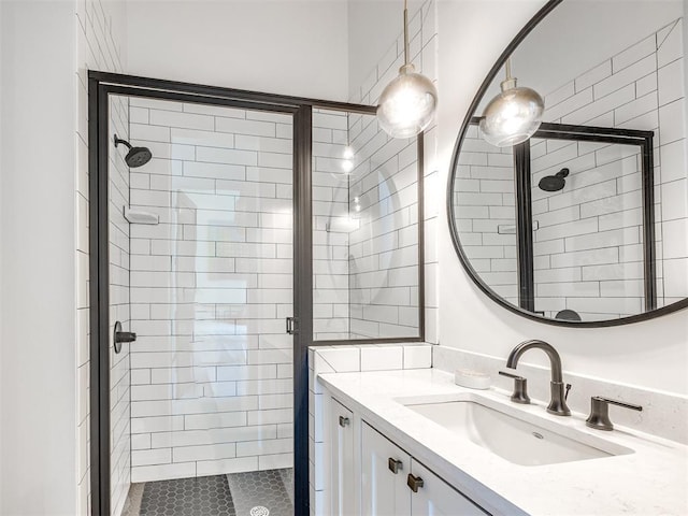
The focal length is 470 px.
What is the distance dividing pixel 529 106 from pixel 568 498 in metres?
1.04

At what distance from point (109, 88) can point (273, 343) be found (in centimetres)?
114

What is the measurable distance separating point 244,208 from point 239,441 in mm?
978

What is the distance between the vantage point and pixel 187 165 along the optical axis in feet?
6.35

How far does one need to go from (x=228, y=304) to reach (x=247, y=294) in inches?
3.6

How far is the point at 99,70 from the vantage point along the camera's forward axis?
6.02 ft

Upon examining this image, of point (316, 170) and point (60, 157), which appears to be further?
point (316, 170)

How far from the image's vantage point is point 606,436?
3.36ft

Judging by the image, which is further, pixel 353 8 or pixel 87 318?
pixel 353 8

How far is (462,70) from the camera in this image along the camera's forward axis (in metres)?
1.79

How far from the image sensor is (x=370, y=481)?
4.34ft

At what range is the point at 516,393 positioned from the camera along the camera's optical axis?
4.37 ft

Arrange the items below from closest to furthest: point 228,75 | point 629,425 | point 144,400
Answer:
point 629,425 → point 144,400 → point 228,75

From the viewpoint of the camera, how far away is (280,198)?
6.42ft

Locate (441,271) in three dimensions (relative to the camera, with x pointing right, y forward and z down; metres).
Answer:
(0.39, 1.90, 0.05)

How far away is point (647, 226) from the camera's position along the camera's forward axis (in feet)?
3.44

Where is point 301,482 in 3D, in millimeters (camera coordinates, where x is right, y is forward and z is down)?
(-168, 1862, 887)

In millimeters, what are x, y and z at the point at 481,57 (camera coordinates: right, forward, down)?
(490, 1683, -717)

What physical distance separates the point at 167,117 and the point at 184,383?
1075 mm

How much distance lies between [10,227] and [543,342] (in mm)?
1604

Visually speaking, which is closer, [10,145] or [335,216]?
[10,145]

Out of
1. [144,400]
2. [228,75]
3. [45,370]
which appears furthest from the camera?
[228,75]

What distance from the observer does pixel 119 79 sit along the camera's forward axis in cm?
168
